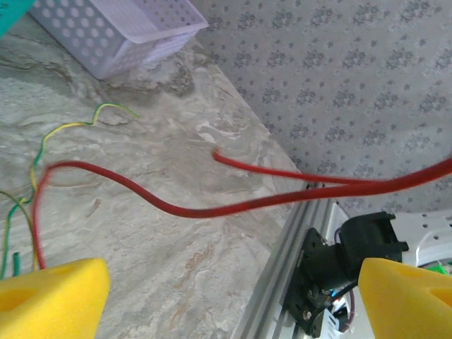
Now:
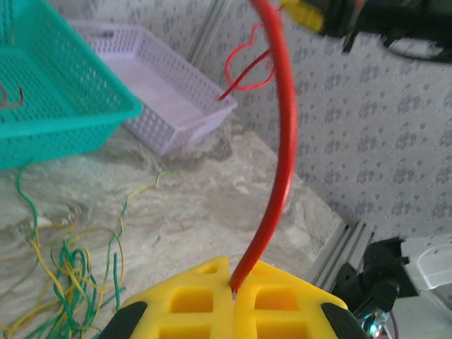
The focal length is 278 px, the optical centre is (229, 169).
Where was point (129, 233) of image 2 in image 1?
[47, 196]
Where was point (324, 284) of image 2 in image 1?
[290, 253]
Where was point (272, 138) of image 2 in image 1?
[237, 77]
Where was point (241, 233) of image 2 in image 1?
[208, 194]
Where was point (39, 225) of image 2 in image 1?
out of view
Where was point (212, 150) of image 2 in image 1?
[171, 81]
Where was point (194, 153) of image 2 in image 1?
[147, 82]
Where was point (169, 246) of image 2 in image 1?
[113, 215]
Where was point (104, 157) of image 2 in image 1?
[0, 67]
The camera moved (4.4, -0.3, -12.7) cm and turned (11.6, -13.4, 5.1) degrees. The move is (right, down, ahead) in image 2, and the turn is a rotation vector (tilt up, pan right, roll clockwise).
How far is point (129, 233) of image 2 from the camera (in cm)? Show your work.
In image 1: (47, 196)
Lens distortion: small
Corrected for the turn = (47, 196) rotated by (-11.6, 13.4, -5.1) degrees = (128, 261)
Shift in y = 261 − 233 = 28 px
Pixels from centre = 261 − 169 = 92 px
Depth = (focal length × move down − pixels from centre × move ahead) / shift = (278 × (-0.3) − 92 × (-12.7)) / 28 = (-83.4 − (-1168.4)) / 28 = 1085 / 28 = 38.8 cm
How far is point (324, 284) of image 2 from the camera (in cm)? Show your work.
In image 1: (290, 253)
Lens distortion: small
Corrected for the turn = (290, 253) rotated by (-11.6, 13.4, -5.1) degrees = (385, 321)
Shift in x = 385 − 324 = 61 px
Pixels from centre = 385 − 229 = 156 px
Depth = (focal length × move right − pixels from centre × move ahead) / shift = (278 × 4.4 − 156 × (-12.7)) / 61 = (1223.2 − (-1981.2)) / 61 = 3204.4 / 61 = 52.5 cm
